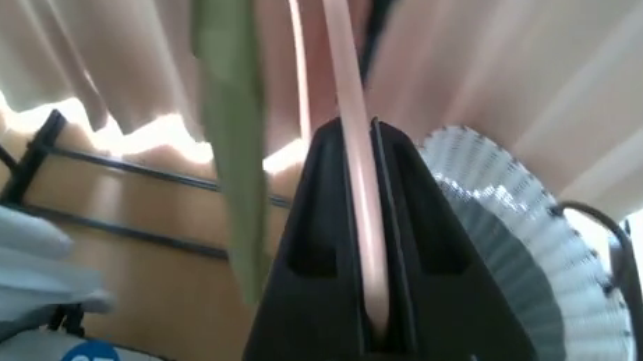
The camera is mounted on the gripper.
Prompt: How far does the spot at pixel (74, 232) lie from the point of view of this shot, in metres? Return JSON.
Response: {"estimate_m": 1.079}

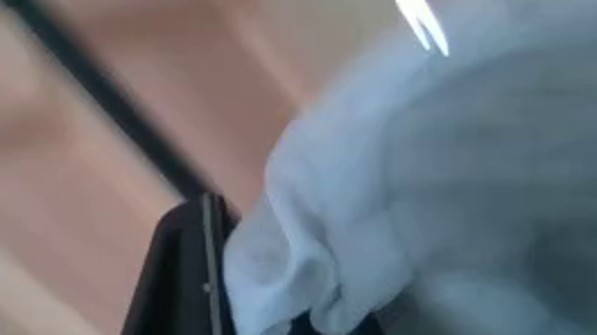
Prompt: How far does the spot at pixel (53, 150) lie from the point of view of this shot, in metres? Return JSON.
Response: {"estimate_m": 0.589}

